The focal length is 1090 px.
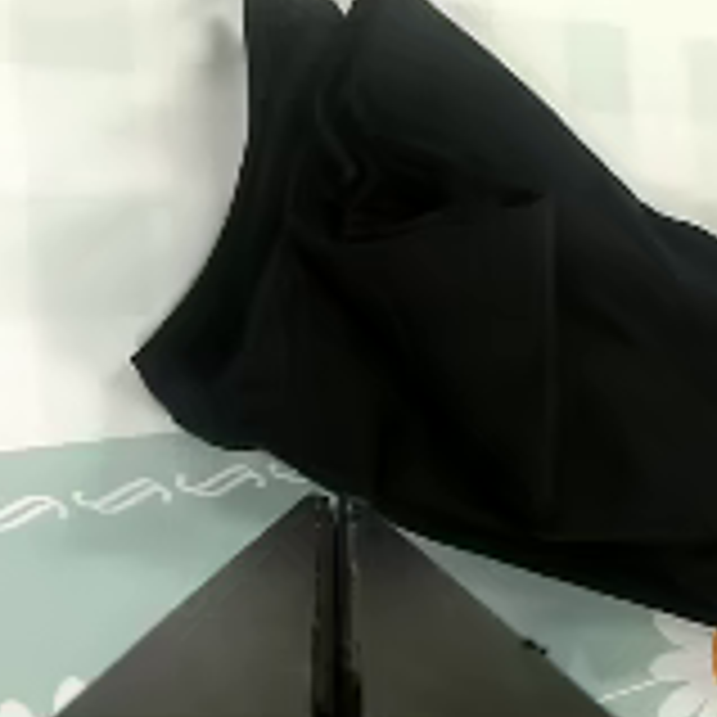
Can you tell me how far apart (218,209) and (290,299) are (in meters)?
0.040

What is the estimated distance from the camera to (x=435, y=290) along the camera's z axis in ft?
1.308

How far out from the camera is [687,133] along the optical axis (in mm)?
500

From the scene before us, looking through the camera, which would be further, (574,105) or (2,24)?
(574,105)

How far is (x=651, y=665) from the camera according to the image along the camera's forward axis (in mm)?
469

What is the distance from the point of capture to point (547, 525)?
423 millimetres

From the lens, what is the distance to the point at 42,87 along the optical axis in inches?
13.38

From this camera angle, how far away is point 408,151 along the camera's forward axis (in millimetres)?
397

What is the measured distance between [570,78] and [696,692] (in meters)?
0.276

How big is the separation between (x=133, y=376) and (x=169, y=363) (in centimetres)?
1.3

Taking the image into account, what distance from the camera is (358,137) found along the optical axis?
39.0 centimetres

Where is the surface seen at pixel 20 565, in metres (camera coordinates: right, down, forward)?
(-0.103, 0.063, 0.329)

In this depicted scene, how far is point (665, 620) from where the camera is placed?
0.475 m

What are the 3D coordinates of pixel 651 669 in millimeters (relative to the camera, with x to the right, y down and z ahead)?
(127, 135, 469)

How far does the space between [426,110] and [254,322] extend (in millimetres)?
103

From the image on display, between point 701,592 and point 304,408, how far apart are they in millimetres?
208

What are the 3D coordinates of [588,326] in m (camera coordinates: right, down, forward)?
(0.092, -0.013, 0.433)

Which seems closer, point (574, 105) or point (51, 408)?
point (51, 408)

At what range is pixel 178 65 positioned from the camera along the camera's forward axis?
36.5 cm

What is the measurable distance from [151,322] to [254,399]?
44mm
